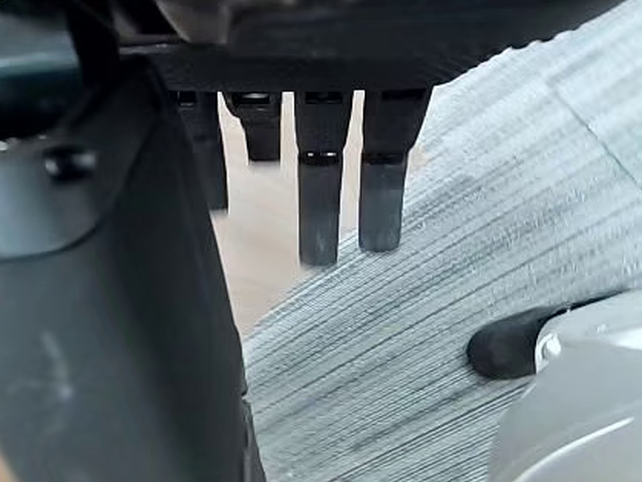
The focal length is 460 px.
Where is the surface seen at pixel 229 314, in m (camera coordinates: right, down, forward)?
(-0.015, 0.012, 0.075)

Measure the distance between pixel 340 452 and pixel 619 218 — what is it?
451mm

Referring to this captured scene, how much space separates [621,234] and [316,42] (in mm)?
601

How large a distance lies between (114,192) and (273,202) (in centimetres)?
37.6

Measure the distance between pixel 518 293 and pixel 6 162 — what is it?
607mm

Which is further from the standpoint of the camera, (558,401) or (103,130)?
(558,401)

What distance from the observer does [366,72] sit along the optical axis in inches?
3.24

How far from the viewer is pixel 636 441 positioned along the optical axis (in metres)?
0.163

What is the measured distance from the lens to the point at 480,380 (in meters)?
0.580

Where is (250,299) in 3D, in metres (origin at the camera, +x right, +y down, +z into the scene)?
(-0.085, 0.069, 0.552)

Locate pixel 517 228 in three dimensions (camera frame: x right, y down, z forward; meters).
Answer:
(0.244, -0.016, 0.592)

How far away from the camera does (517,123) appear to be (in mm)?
612

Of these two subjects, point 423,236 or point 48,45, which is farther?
point 423,236

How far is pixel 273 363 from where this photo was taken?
2.227 feet

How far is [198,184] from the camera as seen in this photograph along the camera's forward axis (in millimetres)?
64

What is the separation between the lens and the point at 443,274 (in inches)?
24.19

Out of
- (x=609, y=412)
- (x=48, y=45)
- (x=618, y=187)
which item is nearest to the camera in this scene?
(x=48, y=45)

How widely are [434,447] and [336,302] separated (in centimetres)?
21.9

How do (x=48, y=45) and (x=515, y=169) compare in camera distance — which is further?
(x=515, y=169)

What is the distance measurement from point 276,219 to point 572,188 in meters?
0.373

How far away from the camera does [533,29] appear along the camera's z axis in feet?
0.215

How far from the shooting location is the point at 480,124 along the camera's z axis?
0.628m

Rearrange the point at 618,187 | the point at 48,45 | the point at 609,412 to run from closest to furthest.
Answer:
the point at 48,45
the point at 609,412
the point at 618,187
